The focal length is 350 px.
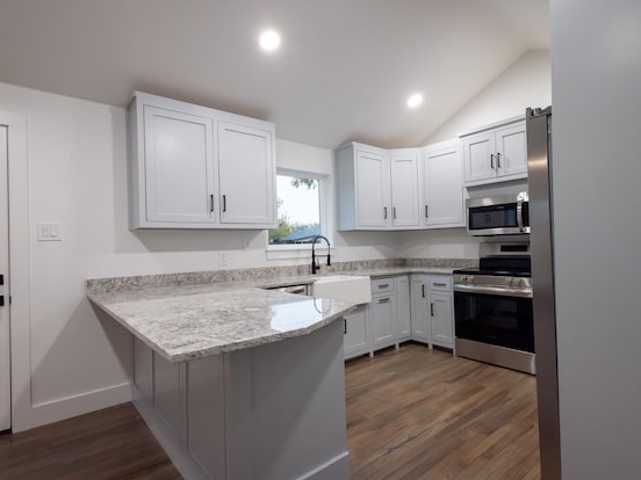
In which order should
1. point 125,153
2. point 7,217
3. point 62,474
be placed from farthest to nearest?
1. point 125,153
2. point 7,217
3. point 62,474

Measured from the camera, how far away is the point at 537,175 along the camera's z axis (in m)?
1.21

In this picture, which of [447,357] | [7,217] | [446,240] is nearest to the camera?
[7,217]

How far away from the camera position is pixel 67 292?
2481mm

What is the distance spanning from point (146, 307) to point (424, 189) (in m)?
3.30

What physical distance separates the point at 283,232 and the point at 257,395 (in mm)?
2512

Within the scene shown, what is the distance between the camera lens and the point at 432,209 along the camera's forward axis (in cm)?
404

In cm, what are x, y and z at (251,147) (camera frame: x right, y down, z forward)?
(-60, -80, 304)

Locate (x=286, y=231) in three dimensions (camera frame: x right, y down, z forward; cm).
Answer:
(-37, -9, 377)

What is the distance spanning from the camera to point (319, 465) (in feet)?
5.11

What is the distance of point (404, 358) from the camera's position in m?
3.44

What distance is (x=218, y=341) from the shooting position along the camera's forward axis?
3.42 ft

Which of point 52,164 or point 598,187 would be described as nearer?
point 598,187

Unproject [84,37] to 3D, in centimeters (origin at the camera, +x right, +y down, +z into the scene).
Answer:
(-149, -128, 221)

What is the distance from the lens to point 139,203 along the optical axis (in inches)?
98.0

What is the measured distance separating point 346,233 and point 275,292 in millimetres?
2126

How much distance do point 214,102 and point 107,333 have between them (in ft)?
6.68

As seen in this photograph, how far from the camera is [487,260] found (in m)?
3.67

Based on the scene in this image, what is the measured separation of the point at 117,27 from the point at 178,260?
66.4 inches

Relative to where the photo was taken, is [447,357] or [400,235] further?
[400,235]

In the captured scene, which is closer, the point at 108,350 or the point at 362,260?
the point at 108,350

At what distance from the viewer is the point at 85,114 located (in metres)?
2.57

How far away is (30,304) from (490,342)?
365 cm
